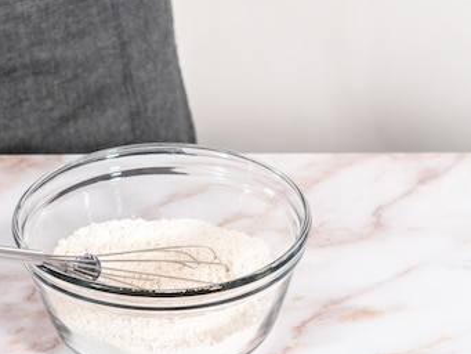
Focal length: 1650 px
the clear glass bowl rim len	0.2 metres
